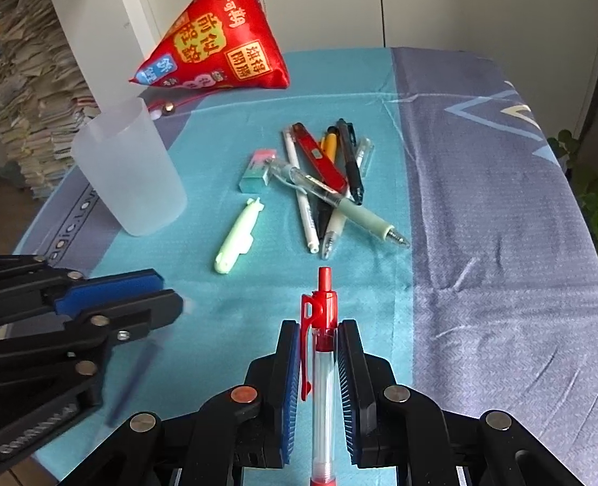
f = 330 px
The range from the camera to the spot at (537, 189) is 9 in.
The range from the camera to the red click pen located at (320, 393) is 5 in.
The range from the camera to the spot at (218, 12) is 13 in.
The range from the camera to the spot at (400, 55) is 16 in.
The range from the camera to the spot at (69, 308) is 5 in.
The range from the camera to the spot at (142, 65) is 14 in.
